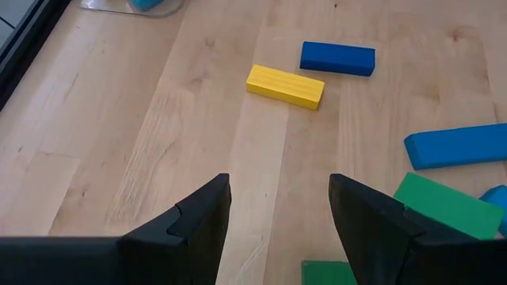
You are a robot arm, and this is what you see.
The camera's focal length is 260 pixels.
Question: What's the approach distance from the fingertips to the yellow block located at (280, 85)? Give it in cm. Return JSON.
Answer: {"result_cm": 15.1}

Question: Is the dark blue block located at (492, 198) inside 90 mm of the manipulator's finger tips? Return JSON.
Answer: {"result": false}

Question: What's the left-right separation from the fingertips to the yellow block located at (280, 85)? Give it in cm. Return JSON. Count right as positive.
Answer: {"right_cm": 1.3}

